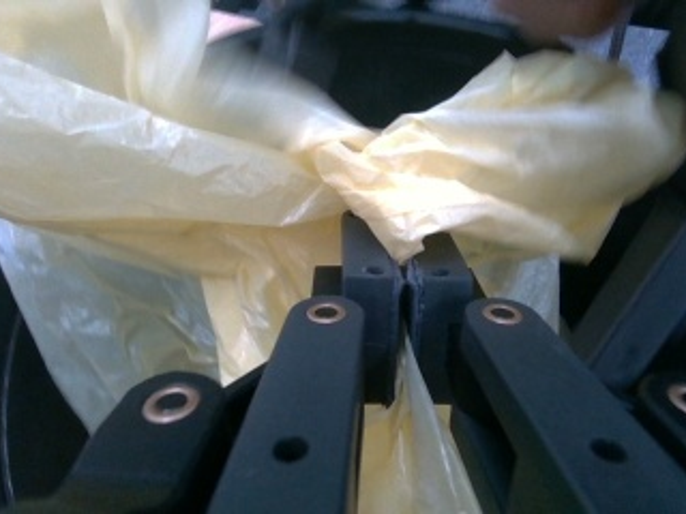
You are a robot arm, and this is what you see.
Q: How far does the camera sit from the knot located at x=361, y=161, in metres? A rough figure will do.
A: 0.11
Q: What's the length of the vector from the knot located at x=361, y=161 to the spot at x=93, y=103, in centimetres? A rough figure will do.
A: 6
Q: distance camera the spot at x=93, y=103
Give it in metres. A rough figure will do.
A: 0.10
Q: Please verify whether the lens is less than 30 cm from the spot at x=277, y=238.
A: Yes.
